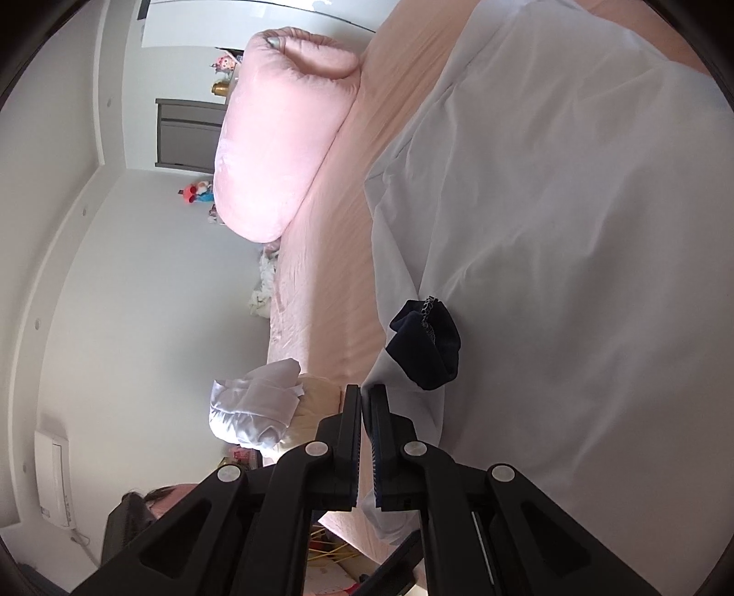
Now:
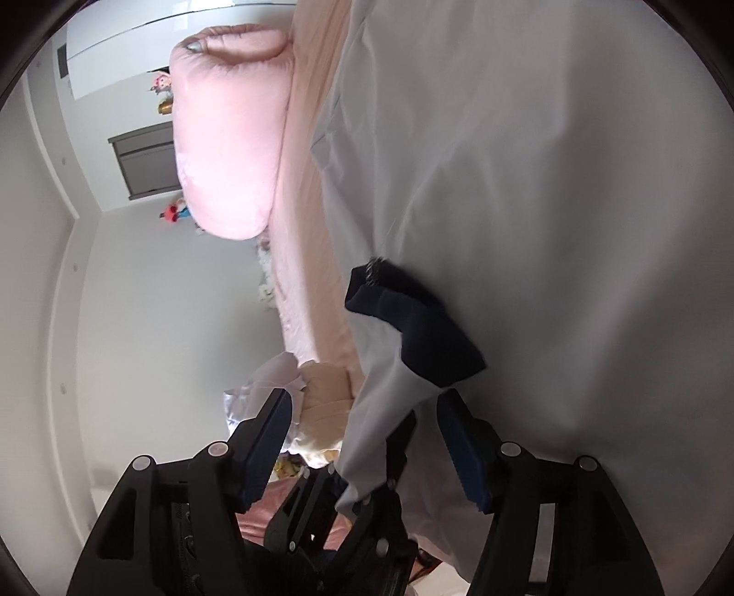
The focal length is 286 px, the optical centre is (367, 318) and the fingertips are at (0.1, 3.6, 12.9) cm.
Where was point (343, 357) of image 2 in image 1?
[340, 378]
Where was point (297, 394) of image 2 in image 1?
[294, 399]
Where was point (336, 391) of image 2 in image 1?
[328, 407]
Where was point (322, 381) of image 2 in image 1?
[318, 394]
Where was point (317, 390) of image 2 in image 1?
[312, 401]
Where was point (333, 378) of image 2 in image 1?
[329, 394]
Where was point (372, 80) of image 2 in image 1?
[445, 145]
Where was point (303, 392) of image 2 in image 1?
[299, 399]
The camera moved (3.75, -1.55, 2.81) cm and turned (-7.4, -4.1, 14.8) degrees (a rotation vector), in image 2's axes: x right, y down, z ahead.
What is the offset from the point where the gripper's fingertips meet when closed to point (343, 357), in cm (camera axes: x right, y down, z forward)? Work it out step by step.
Match in image 1: (340, 378)
Lens distortion: small
With the camera's turn undone = (340, 378) rotated by (7.4, 4.1, -14.8) degrees = (372, 343)
Disparity in x = 372 − 343 = 29 px
Pixels from centre = 372 − 367 = 5 px
Depth = (focal length × move right − pixels from centre × move ahead) / disparity = (286 × 3.75 − 5 × 2.81) / 29 = (1072.5 − 14.05) / 29 = 1058.45 / 29 = 36.5 cm
Right of the camera ≈ -3.2 cm
Down from the camera ≈ 5.1 cm
From the fingertips = (right, down, depth) − fingertips = (-3.2, 5.1, 36.5) − (0.1, 3.6, 12.9) = (-3.3, 1.5, 23.6) cm
Between the fingers? no
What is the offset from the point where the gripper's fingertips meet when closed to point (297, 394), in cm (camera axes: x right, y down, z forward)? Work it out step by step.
Match in image 1: (294, 399)
Lens distortion: small
With the camera's turn undone = (294, 399) rotated by (7.4, 4.1, -14.8) degrees = (334, 372)
Disparity in x = 334 − 297 = 37 px
Pixels from centre = 334 − 367 = -33 px
Depth = (focal length × move right − pixels from centre × move ahead) / disparity = (286 × 3.75 − (-33) × 2.81) / 37 = (1072.5 − (-92.73)) / 37 = 1165.23 / 37 = 31.5 cm
Right of the camera ≈ -8.1 cm
Down from the camera ≈ 8.7 cm
From the fingertips = (right, down, depth) − fingertips = (-8.1, 8.7, 31.5) − (0.1, 3.6, 12.9) = (-8.2, 5.1, 18.6) cm
Between the fingers? no
